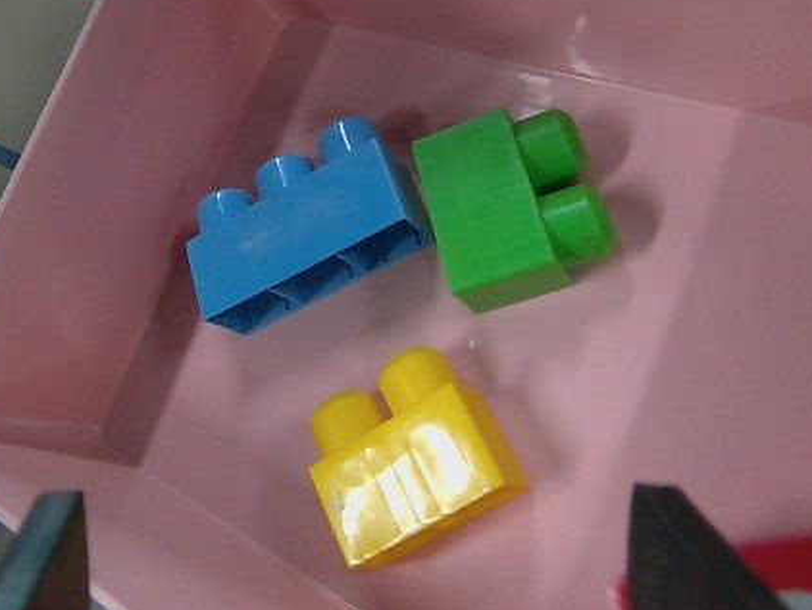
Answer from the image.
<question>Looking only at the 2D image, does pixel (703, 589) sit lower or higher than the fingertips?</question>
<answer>Lower</answer>
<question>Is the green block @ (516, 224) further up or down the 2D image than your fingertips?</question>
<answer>Up</answer>
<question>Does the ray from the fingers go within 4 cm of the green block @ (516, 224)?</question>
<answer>No</answer>
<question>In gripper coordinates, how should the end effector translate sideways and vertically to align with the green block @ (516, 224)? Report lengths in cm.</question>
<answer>Right: 6.8 cm, then up: 2.8 cm</answer>
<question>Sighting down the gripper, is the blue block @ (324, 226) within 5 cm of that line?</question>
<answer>Yes</answer>
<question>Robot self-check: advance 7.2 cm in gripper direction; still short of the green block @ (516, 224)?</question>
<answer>Yes</answer>
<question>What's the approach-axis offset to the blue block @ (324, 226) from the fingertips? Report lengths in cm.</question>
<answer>19.3 cm</answer>
